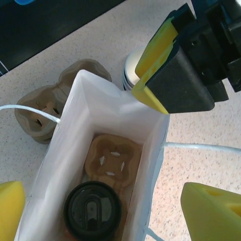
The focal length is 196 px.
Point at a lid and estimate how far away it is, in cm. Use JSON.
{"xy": [91, 210], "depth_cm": 29.2}
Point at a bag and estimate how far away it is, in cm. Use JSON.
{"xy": [69, 140], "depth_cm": 26.3}
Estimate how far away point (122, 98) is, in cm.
22.7
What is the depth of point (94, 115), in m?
0.32
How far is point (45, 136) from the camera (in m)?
0.39
